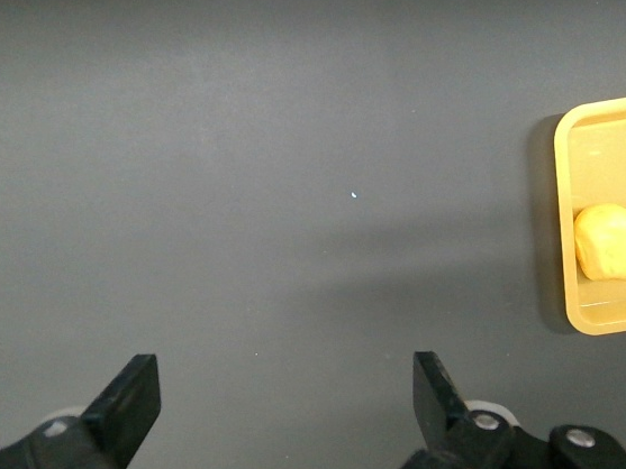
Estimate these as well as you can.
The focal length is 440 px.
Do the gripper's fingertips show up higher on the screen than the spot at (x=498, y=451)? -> yes
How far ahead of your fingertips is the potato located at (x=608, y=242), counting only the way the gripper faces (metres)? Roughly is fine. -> 0.30 m
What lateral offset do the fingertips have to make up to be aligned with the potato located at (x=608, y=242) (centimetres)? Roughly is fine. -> right: 33 cm
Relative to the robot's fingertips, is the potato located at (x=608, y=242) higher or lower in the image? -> higher
